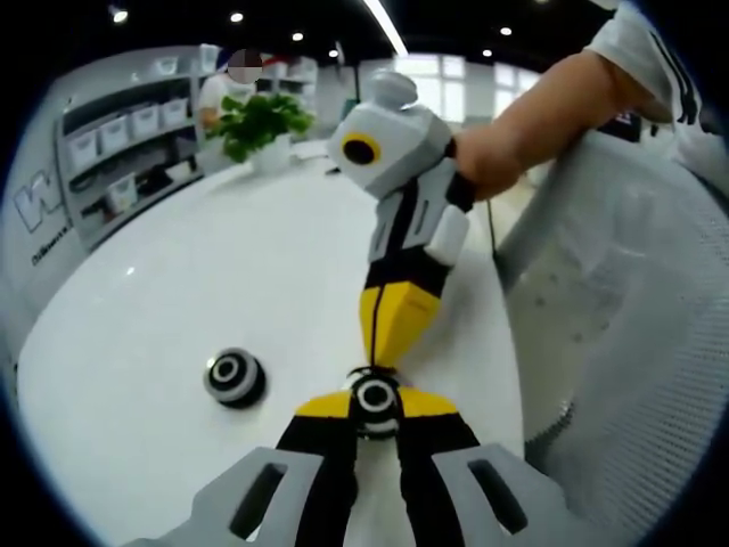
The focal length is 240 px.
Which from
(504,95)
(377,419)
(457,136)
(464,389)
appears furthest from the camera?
(504,95)

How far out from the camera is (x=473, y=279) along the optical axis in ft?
0.751

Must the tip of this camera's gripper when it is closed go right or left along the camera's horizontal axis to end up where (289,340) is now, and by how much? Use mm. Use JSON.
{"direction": "left", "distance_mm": 66}

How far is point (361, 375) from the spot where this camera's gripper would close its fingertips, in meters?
0.020

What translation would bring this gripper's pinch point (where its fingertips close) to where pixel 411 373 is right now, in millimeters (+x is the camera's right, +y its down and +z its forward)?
(24, 4, 38)

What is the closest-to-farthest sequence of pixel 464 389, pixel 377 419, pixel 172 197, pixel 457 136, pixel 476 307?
pixel 377 419
pixel 464 389
pixel 457 136
pixel 476 307
pixel 172 197

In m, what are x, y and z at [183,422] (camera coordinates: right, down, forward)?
(-0.134, 0.102, 0.112)

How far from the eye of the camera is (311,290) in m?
0.226

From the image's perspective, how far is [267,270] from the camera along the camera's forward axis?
0.256 m

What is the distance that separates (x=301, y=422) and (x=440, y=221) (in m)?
0.115

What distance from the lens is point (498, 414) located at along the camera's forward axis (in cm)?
12.1

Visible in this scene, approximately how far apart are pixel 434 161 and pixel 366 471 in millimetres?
192

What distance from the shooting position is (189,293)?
0.749 feet

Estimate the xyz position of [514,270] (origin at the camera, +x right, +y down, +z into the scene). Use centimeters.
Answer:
(16.4, -1.1, 24.3)

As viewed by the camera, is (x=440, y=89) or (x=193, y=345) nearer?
(x=193, y=345)

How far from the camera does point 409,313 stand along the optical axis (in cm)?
12.5

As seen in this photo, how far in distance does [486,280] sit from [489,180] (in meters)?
0.102

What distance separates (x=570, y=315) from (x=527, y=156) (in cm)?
136.1

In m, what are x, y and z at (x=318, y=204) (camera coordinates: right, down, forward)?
(-0.093, -0.136, 0.413)

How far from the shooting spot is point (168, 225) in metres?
0.450

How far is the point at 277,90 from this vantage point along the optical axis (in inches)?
95.33

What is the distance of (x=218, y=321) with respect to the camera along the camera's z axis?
0.634 feet

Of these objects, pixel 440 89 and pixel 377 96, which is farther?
pixel 440 89

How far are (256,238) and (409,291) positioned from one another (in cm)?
28.0

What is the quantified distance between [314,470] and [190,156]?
3.020 meters

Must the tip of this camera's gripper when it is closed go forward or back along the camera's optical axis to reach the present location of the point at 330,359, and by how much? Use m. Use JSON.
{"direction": "forward", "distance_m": 0.049}

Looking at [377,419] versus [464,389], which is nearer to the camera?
[377,419]
